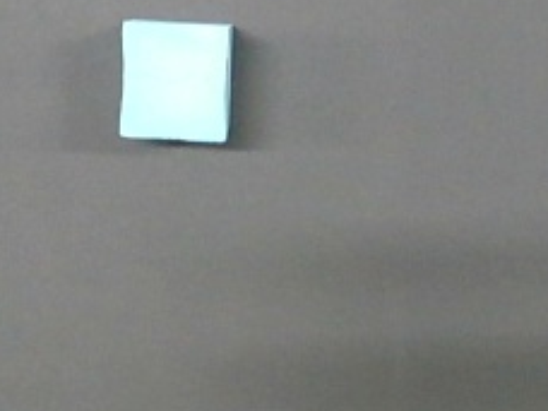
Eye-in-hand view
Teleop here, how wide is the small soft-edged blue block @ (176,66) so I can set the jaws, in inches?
2.3 inches, roughly.

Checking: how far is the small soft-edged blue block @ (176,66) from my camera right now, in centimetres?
Approximately 50.8 centimetres.

